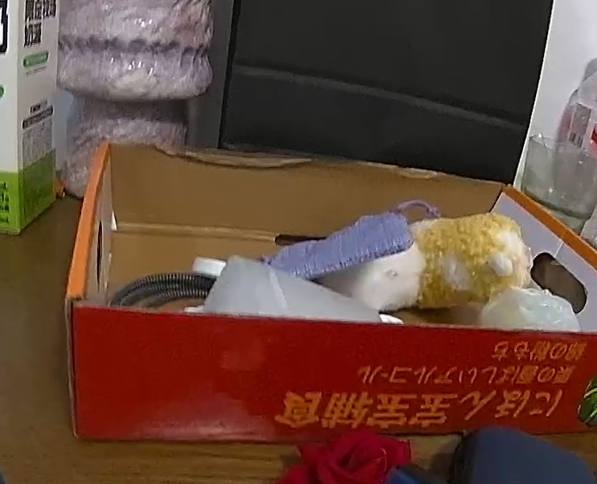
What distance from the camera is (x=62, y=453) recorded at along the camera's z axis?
230 millimetres

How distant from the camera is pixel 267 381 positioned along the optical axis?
0.239 metres

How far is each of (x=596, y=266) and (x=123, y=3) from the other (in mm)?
380

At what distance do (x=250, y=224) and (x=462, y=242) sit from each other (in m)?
0.172

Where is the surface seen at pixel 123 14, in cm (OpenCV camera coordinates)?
(-12.2, -17.1, 40.9)

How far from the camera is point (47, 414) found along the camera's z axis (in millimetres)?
250

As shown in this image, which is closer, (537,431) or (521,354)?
(521,354)

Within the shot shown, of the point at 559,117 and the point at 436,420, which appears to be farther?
the point at 559,117

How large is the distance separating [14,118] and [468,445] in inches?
13.52

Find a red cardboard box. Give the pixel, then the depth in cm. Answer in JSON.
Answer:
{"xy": [364, 379], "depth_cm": 24.9}

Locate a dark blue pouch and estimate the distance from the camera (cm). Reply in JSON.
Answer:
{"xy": [525, 476], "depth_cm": 22.3}

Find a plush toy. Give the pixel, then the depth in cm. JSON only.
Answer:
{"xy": [452, 258], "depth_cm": 35.4}

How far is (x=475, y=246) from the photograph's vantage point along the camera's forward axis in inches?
13.49

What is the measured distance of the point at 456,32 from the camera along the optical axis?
461mm

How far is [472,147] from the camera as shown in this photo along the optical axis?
1.617 ft

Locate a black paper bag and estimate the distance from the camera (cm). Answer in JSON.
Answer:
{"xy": [388, 18], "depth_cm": 45.6}

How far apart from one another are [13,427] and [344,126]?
0.344 metres

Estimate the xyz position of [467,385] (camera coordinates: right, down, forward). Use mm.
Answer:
(80, 64, 266)

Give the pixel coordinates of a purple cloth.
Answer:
(340, 246)

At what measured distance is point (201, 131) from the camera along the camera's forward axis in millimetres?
560

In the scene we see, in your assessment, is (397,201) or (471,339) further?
(397,201)

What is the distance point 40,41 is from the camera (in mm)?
384
